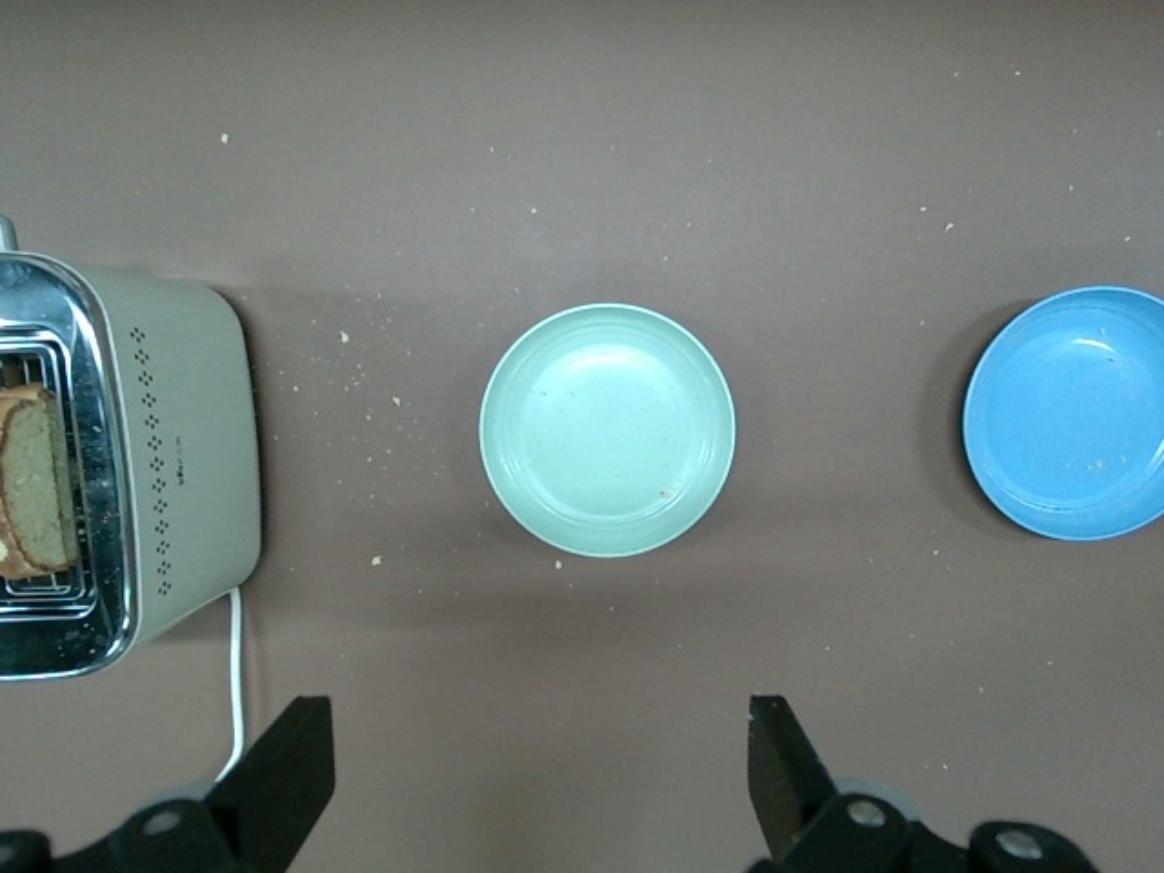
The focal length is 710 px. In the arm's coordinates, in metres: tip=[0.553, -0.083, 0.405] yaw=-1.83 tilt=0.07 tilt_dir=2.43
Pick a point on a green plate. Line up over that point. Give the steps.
Green plate: pixel (608, 430)
Where the gripper would land: (590, 445)
Offset right in the image ≈ 0.014 m
Offset up in the image ≈ 0.012 m
Image right, in the arm's axes = (cos(yaw), sin(yaw)) = (cos(-1.83), sin(-1.83)) = (-0.256, -0.967)
Image up, in the arm's axes = (-sin(yaw), cos(yaw)) = (0.967, -0.256)
Move = offset right × image right + offset up × image up = 0.014 × (-0.256, -0.967) + 0.012 × (0.967, -0.256) = (0.008, -0.017) m
Goal = tip + move = (0.553, -0.083) + (0.008, -0.017) = (0.561, -0.100) m
Distance to move = √(0.008² + (-0.017)²) = 0.019 m
Already lined up (within 0.02 m)? 0.019 < 0.02, so yes
